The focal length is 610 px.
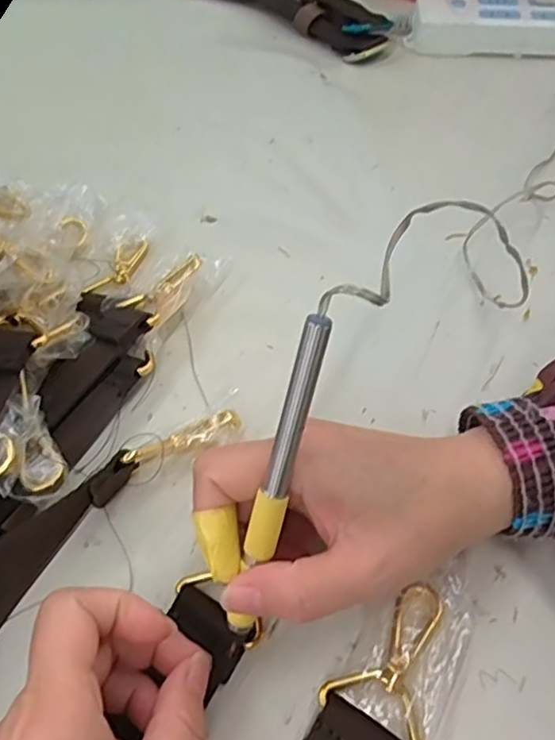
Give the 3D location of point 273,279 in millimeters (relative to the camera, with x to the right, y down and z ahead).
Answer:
(-2, -56, 376)

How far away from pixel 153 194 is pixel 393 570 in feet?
1.019

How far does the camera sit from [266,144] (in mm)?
458

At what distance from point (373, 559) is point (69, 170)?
0.375m

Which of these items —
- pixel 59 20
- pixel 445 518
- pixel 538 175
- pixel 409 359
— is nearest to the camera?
pixel 445 518

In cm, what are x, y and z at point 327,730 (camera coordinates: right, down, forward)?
(1.8, 13.1, 22.6)

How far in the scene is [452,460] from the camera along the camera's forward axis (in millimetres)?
241

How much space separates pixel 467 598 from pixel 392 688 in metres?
0.050

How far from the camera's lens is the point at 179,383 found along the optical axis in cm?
33.2

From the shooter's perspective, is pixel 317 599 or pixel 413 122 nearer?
pixel 317 599

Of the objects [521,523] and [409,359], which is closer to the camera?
[521,523]

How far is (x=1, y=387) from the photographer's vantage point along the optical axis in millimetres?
265

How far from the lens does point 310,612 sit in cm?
20.9

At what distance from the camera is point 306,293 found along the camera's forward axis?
36.6 centimetres

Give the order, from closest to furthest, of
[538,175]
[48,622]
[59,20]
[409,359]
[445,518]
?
1. [48,622]
2. [445,518]
3. [409,359]
4. [538,175]
5. [59,20]

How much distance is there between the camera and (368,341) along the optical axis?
1.146ft

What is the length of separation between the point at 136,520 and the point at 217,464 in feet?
0.271

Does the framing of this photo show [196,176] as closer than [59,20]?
Yes

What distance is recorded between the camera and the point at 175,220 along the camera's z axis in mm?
406

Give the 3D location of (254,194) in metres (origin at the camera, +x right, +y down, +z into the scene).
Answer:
(-0.016, -0.122, 0.421)

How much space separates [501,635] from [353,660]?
61 millimetres

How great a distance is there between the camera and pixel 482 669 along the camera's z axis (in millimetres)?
247

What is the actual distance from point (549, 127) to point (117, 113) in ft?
1.122
